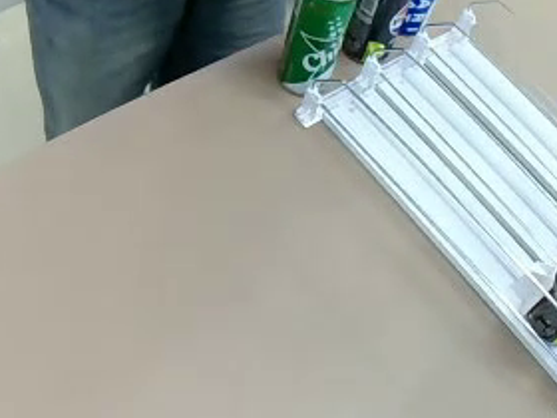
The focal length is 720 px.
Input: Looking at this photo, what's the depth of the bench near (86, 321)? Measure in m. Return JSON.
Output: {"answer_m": 0.546}
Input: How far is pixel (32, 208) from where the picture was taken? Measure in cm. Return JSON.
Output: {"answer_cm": 58.6}
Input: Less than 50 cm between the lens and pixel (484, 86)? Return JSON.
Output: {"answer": false}
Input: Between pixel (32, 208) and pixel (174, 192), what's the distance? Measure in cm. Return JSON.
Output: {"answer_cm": 12.2}
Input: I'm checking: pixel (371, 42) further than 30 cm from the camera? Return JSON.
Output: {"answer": true}
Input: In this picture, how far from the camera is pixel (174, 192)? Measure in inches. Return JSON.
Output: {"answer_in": 24.2}
